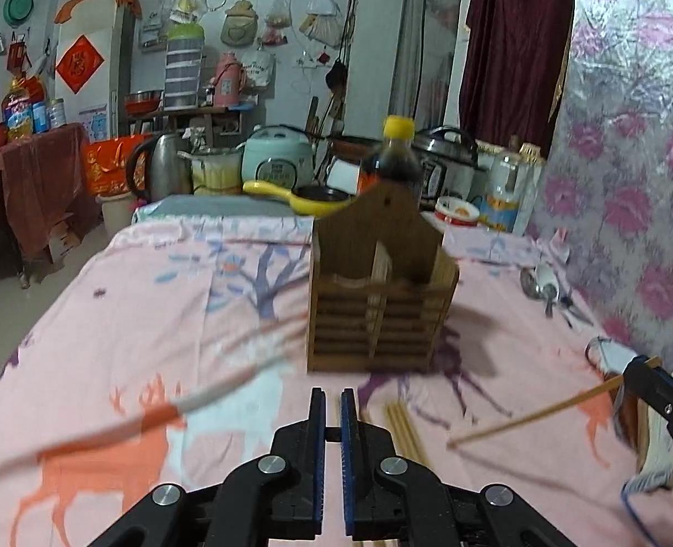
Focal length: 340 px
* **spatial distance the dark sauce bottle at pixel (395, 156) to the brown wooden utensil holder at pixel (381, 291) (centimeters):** 15
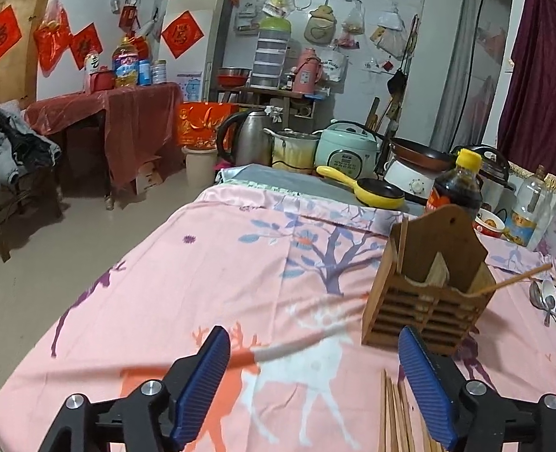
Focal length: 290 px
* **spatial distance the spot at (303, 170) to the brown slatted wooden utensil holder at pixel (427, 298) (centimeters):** 73
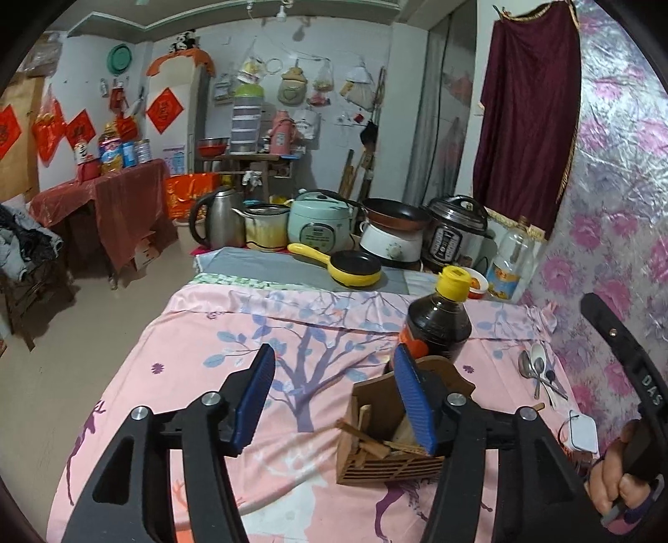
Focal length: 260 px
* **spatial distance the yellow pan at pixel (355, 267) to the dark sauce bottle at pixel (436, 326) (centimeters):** 47
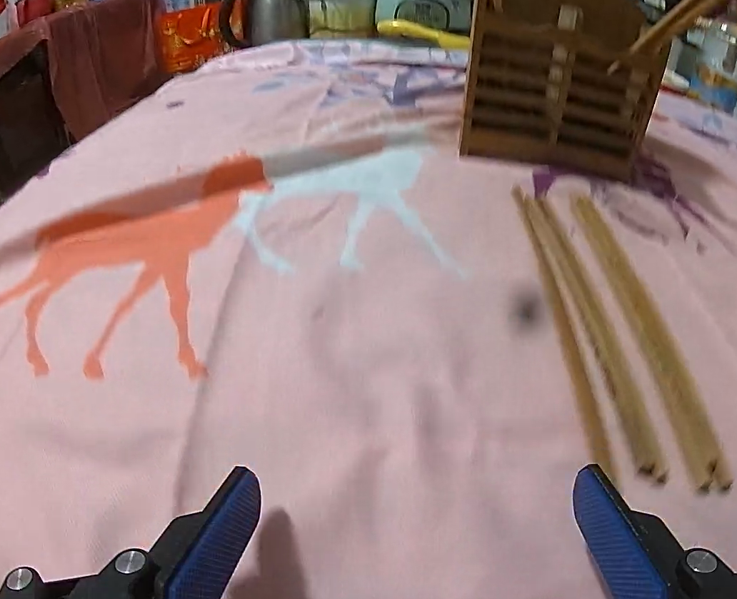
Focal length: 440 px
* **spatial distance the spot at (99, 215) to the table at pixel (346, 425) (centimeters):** 22
